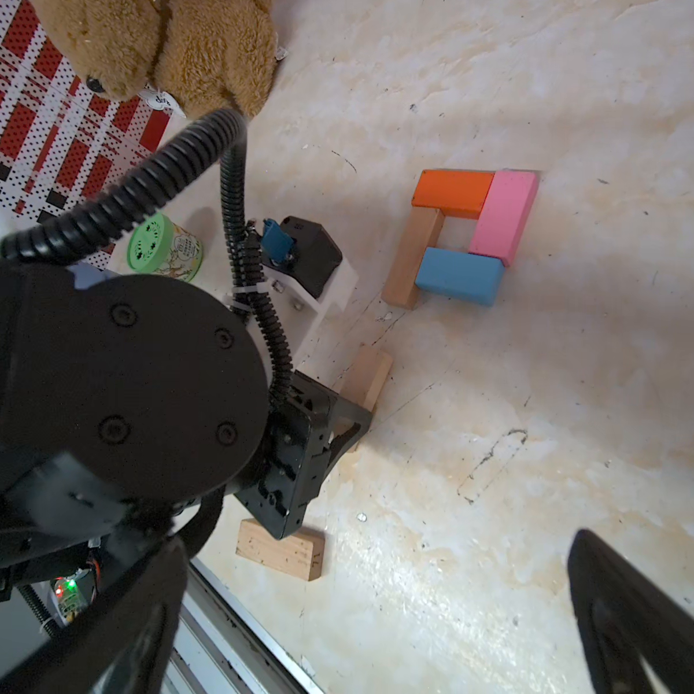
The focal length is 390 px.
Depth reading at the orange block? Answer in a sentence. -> I'd estimate 295 mm.
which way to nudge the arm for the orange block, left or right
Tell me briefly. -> Confirmed: right.
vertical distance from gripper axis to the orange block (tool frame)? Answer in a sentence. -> I'd say 50 mm up.
